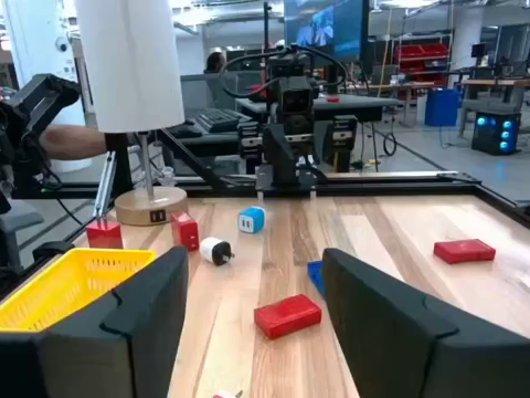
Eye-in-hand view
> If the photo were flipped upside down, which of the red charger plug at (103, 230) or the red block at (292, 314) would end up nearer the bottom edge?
the red charger plug
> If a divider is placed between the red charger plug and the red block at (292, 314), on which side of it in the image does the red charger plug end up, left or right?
left
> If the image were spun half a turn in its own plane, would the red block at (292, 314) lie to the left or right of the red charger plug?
left
